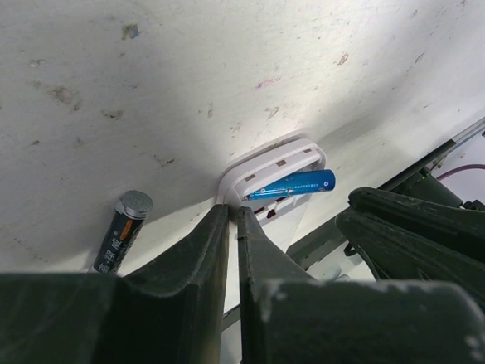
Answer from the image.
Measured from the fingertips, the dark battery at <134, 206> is 1.8 inches away.
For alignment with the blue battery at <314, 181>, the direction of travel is right.
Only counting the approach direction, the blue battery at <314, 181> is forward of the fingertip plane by 0.7 inches.
